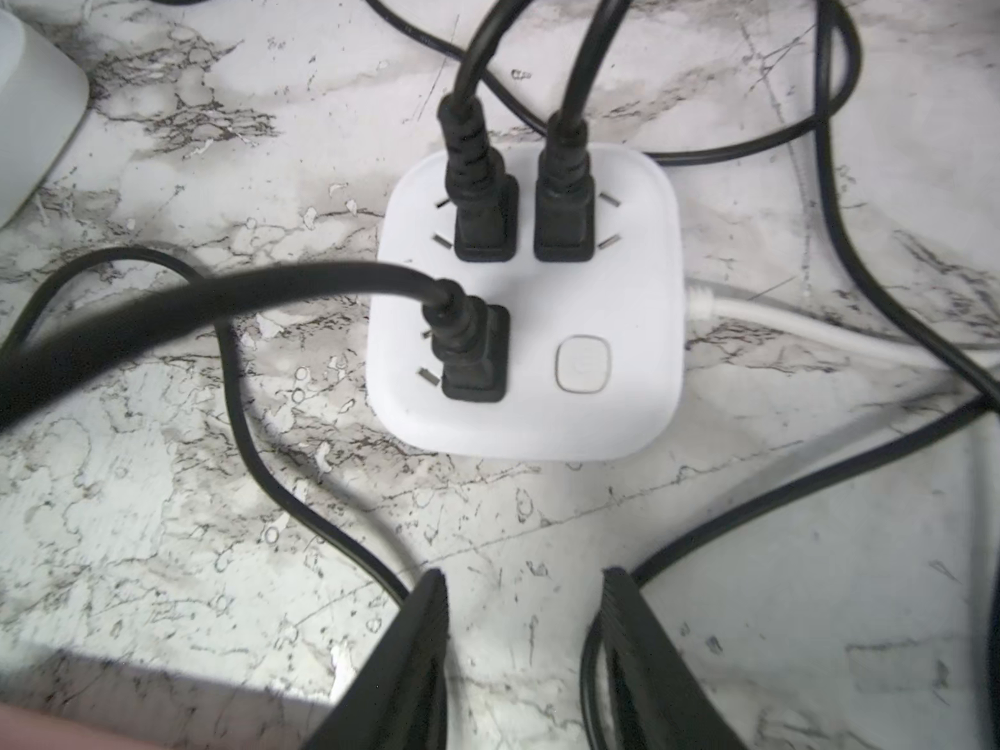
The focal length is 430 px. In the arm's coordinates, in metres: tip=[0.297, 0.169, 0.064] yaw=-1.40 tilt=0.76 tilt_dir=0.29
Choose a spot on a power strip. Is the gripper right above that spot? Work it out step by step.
Power strip: at (531, 291)
Going straight down, the gripper lands at: (546, 563)
Offset right in the picture ~ -0.002 m
Offset up in the picture ~ 0.077 m
Picture right, in the arm's axes = (cos(yaw), sin(yaw)) = (cos(-1.40), sin(-1.40)) = (0.170, -0.985)
Picture up, in the arm's axes = (-sin(yaw), cos(yaw)) = (0.985, 0.170)
Move = offset right * picture right + offset up * picture up = -0.002 * (0.170, -0.985) + 0.077 * (0.985, 0.170) = (0.076, 0.015) m
Target = tip + move = (0.297, 0.169) + (0.076, 0.015) = (0.373, 0.184) m
Length of the move = sqrt(0.076**2 + 0.015**2) = 0.077 m
Lined up (within 0.02 m)? 0.077 >= 0.02, so no
